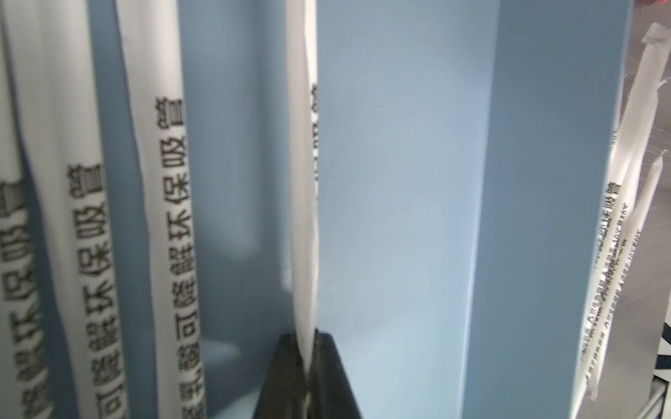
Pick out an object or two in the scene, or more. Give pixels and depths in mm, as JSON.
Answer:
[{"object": "straw", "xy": [301, 195], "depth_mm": 84}]

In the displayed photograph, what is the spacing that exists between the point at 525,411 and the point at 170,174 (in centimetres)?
16.4

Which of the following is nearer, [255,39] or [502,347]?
[255,39]

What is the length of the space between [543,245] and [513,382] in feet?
0.19

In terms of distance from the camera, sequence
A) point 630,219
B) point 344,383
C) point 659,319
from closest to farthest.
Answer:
point 344,383 → point 630,219 → point 659,319

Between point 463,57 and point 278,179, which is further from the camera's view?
point 463,57

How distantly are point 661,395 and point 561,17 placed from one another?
2.059 ft

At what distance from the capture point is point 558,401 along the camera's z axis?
14.2 centimetres

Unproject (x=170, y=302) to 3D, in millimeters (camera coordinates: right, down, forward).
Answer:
(-36, 19, 69)

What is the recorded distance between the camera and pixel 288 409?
70 mm

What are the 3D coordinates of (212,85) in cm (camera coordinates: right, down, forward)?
(-2.8, -2.6, 6.7)

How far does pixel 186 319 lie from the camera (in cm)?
7.2

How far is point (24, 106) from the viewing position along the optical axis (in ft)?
0.16

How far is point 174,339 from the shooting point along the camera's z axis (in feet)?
0.23

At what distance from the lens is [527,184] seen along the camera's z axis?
13.0 cm

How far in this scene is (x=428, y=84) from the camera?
0.11m

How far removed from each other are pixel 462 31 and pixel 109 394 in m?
0.14

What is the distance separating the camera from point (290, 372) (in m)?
0.08
